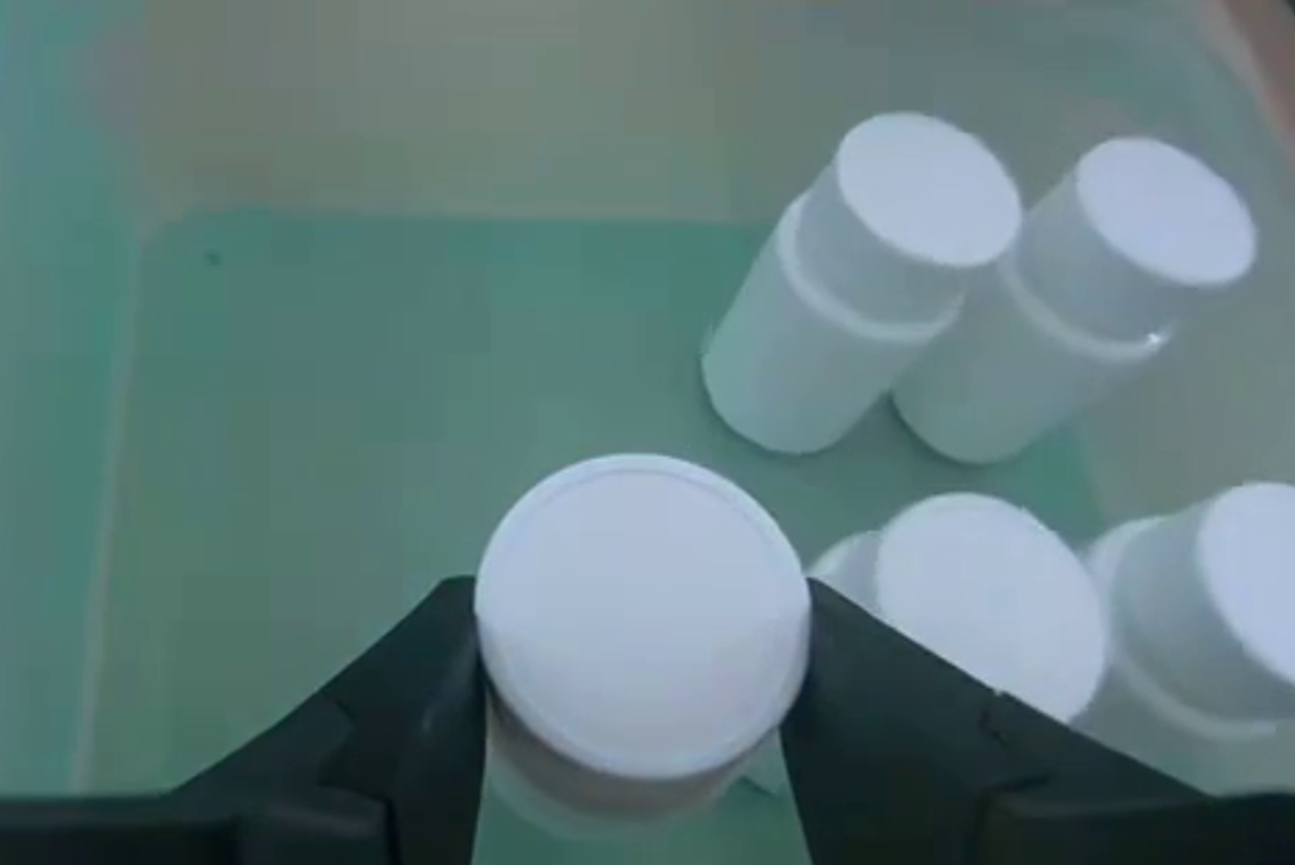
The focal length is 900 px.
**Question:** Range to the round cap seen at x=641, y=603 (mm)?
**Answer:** 94 mm

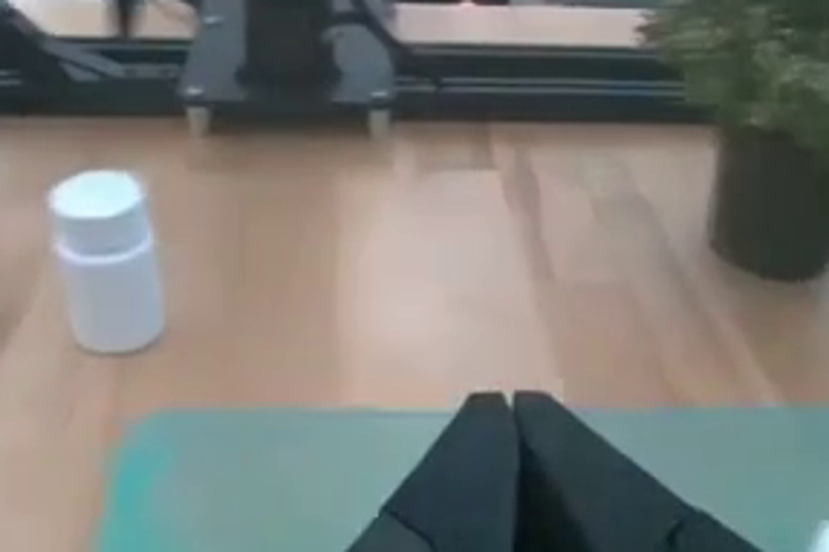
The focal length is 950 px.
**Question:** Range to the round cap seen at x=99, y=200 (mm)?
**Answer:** 370 mm

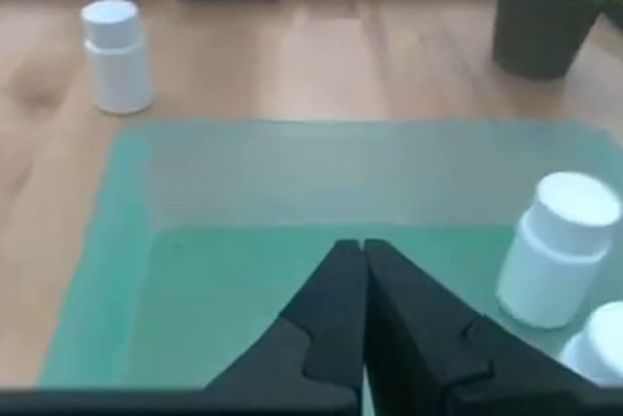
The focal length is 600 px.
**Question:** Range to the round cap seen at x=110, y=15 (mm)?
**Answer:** 384 mm

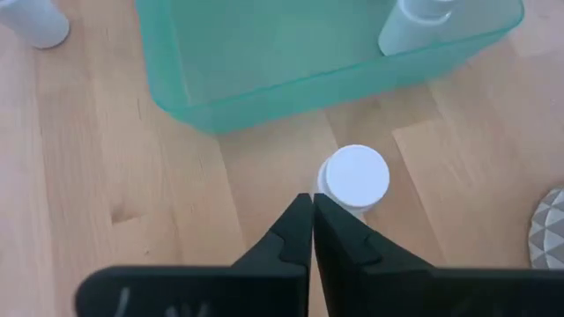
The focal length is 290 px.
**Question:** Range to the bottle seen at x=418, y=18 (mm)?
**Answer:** 205 mm

